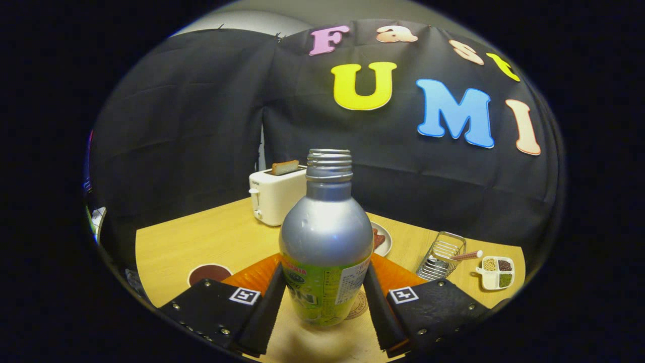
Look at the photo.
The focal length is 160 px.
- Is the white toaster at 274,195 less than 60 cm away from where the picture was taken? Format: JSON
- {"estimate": true}
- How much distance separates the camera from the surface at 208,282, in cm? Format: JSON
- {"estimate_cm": 6.2}
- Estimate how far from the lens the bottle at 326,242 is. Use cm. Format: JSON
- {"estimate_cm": 8.1}
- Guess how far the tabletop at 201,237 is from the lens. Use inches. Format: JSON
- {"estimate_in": 12.8}
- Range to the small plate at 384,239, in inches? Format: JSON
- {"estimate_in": 13.6}
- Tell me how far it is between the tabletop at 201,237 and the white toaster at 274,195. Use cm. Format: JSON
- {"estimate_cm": 25.0}
